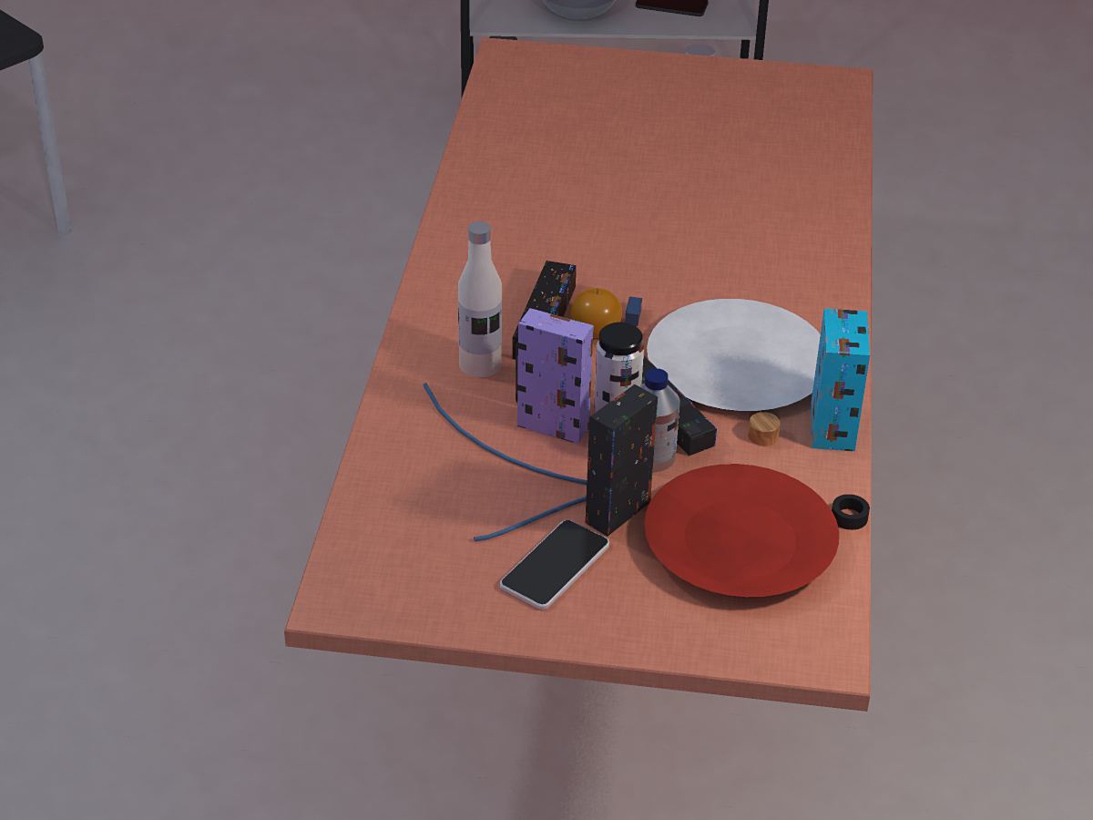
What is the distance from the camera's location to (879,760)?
3005 millimetres

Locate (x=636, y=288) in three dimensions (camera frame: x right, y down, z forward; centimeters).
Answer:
(13.3, -18.1, 283.2)

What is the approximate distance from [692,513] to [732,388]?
268mm

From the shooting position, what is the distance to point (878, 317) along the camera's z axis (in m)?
3.911

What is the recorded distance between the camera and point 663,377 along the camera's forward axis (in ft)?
8.029

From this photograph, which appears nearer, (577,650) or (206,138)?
(577,650)

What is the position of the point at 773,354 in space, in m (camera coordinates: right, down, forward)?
(0.323, -0.078, 2.706)

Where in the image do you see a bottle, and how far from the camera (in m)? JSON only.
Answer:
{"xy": [480, 307], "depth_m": 2.585}

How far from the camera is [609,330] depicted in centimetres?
252.3

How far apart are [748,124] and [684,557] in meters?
1.071

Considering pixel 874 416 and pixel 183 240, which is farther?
pixel 183 240

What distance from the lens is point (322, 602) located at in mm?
2316

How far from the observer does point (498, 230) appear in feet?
9.660

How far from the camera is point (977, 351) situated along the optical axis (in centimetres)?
382.9

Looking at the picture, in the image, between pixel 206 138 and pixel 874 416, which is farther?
pixel 206 138

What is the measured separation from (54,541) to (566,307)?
1.129m

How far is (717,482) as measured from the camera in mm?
2478

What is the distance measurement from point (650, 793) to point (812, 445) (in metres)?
0.700
